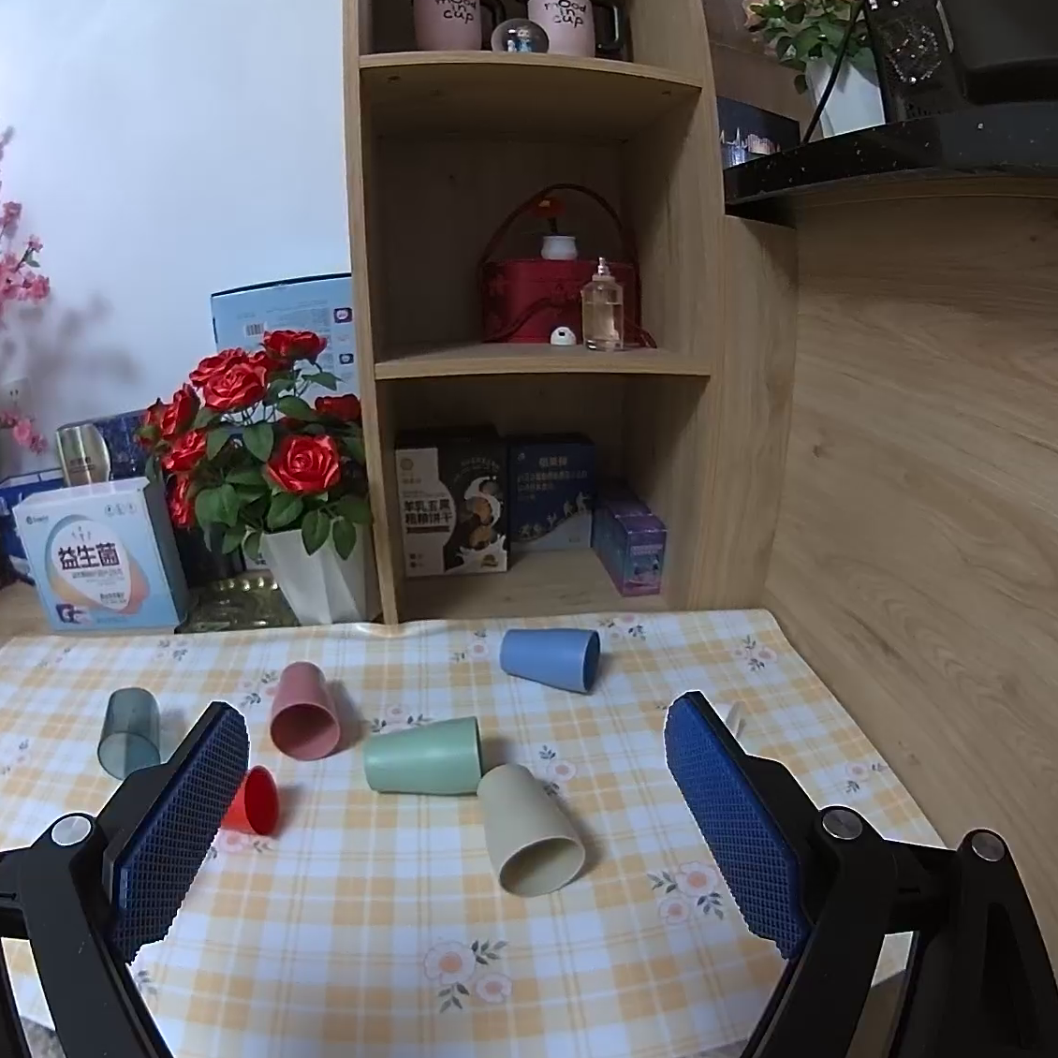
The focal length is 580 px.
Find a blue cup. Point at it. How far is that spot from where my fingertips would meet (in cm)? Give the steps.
Where the fingertips would meet: pixel (455, 717), depth ≈ 12.9 cm
Blue cup: pixel (551, 659), depth ≈ 63.4 cm
Ahead = object depth − fingertip depth = 63.4 − 12.9 = 50.5 cm
Right of the fingertips ≈ 11.1 cm
Down from the fingertips ≈ 7.7 cm
Distance = √(ahead² + right² + down²) = √(50.5² + 11.1² + 7.7²) = 52.3 cm
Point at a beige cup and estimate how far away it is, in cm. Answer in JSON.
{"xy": [532, 830], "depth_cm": 39.8}
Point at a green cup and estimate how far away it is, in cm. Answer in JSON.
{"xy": [424, 757], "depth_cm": 49.5}
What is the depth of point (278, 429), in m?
0.61
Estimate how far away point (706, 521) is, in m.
0.73
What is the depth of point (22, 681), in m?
0.68
